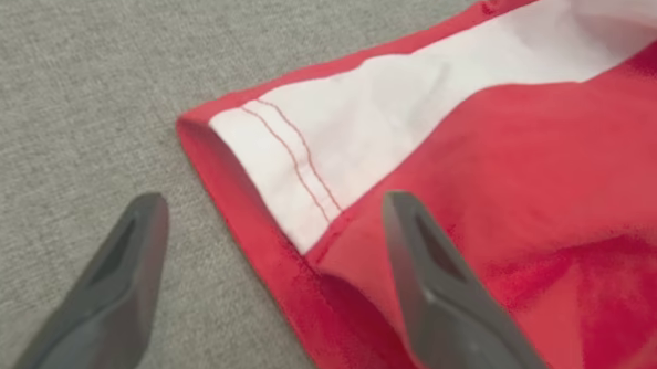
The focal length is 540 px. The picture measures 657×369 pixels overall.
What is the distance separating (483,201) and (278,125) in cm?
5.3

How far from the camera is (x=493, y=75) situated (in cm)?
16.6

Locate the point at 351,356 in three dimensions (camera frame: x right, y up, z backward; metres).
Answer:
(0.005, -0.039, -0.125)

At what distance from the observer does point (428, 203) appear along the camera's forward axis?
135mm

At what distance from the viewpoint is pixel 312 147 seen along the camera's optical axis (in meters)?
0.14

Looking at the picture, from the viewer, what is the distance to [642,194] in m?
0.13

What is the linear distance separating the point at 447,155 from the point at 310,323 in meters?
0.06

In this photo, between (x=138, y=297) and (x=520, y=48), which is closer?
(x=138, y=297)

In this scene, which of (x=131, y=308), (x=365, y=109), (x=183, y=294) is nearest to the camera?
(x=131, y=308)

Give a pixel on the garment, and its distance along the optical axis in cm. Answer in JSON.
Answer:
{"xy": [631, 245], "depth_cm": 12.8}

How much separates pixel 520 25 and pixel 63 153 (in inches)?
5.66

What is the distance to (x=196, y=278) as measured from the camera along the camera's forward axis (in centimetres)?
12.9

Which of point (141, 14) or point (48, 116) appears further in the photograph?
point (141, 14)

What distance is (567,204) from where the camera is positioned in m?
0.13

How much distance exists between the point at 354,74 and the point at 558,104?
0.187 feet

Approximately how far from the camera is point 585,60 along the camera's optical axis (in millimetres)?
171

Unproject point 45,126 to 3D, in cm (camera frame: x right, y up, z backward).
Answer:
(-7.2, 1.5, -13.3)

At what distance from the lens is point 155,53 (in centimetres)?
15.6
